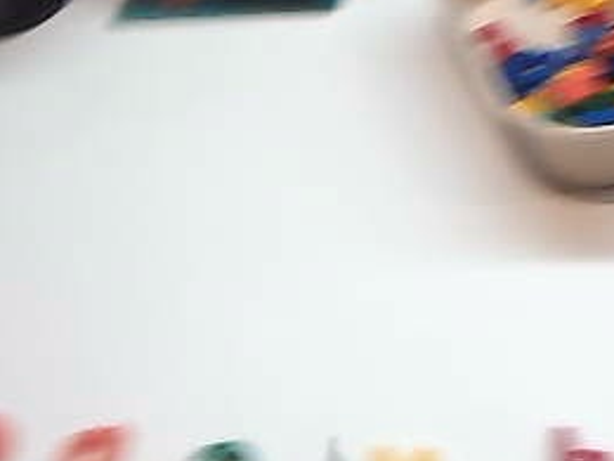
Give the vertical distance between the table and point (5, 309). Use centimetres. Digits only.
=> 0.0
